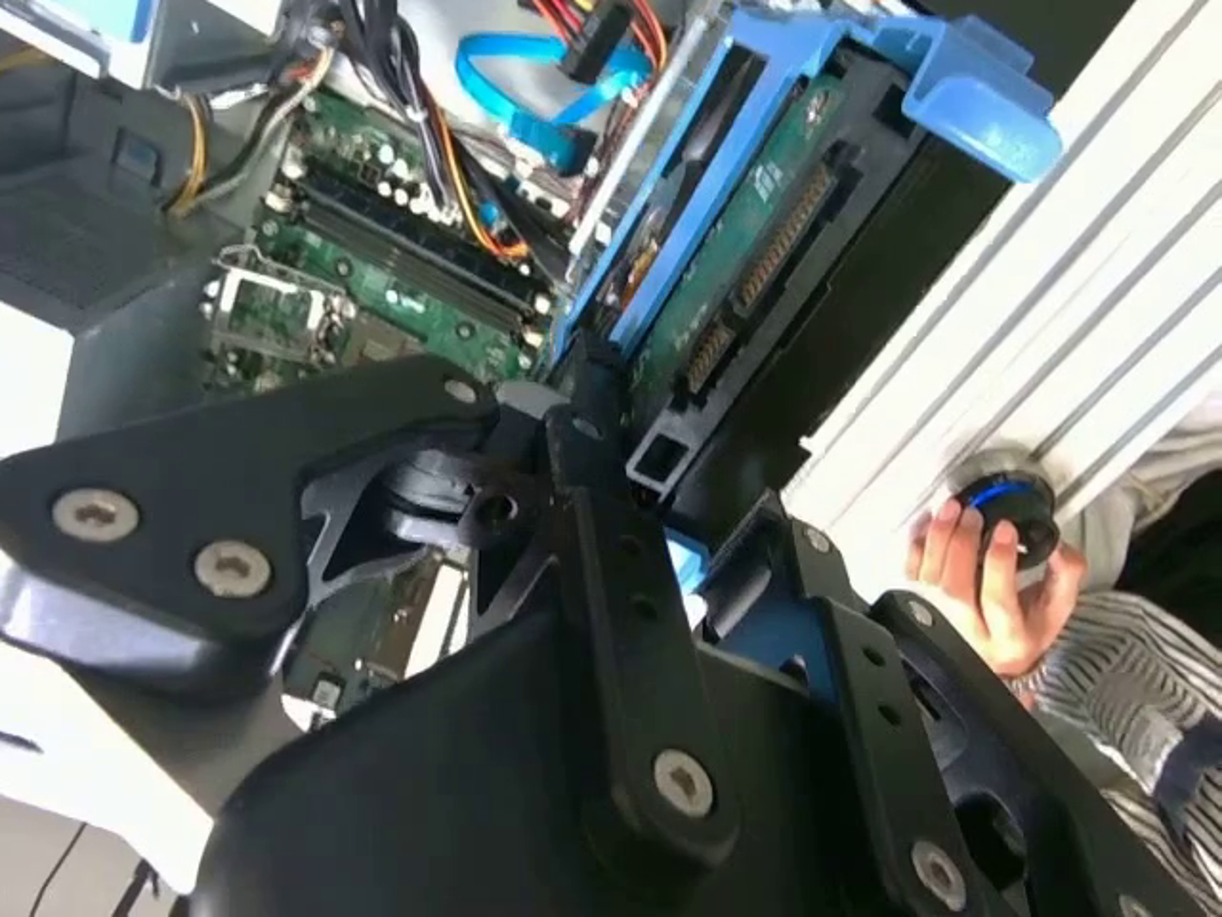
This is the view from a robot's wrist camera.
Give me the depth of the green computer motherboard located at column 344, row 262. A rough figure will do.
0.42 m
